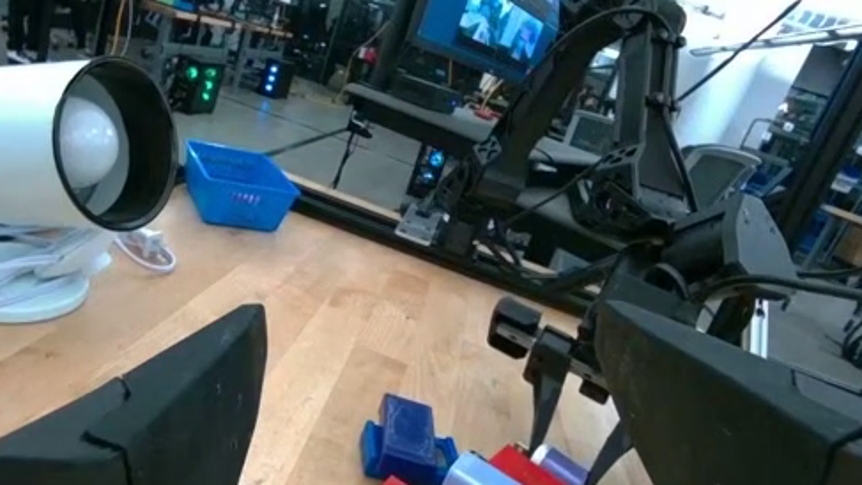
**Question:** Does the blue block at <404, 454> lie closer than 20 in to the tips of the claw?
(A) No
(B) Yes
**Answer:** B

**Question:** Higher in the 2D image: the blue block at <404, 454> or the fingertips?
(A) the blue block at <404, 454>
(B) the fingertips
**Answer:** B

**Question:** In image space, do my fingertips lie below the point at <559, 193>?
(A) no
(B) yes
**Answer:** B

